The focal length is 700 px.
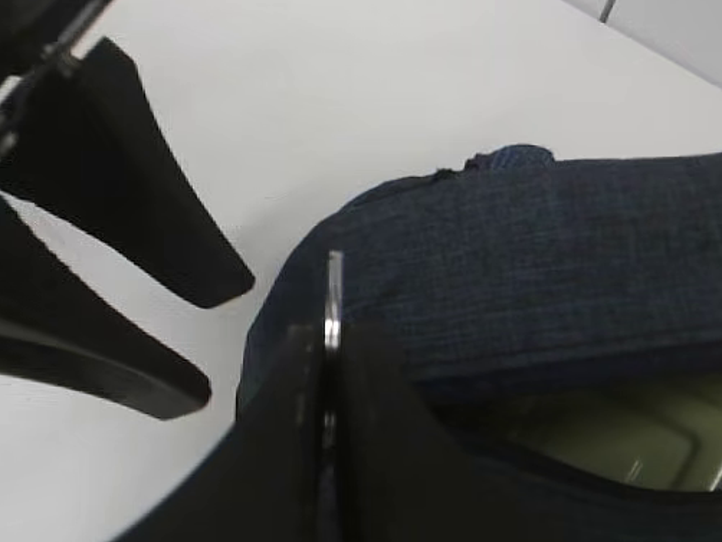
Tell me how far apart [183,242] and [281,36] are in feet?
1.166

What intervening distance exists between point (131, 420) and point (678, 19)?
1.553ft

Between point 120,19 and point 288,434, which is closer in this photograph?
point 288,434

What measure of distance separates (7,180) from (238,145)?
25.6 cm

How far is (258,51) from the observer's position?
0.511m

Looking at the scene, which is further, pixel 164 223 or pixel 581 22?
pixel 581 22

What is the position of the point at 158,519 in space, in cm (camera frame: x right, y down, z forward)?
(-1.9, 2.3, 6.8)

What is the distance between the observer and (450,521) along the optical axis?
69 millimetres

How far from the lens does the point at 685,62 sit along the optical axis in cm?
54.6

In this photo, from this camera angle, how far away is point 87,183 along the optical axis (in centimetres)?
20.3

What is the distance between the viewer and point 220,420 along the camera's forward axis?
1.120 feet

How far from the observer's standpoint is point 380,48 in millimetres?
522

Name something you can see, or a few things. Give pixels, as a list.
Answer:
- lunch box (656, 439)
- ring (334, 305)

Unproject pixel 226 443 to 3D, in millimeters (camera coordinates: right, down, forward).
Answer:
(-16, 20, 83)

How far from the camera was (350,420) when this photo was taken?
91 millimetres

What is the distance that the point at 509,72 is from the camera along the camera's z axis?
0.513 m

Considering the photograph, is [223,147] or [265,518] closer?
[265,518]

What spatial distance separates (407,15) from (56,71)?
41.4 cm
